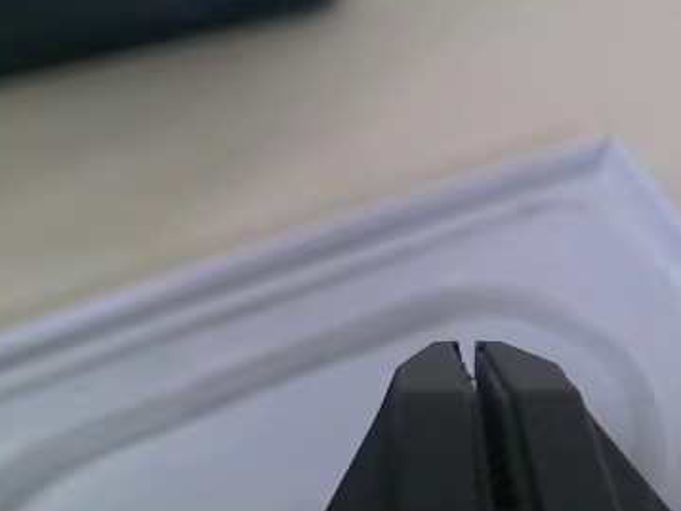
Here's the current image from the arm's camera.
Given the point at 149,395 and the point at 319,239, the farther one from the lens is the point at 319,239.
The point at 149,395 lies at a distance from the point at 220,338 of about 16 millimetres.
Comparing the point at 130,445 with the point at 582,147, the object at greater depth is the point at 582,147.
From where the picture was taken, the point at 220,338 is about 138 millimetres away.
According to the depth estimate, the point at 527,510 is 61 millimetres from the camera.
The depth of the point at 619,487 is 64 millimetres.
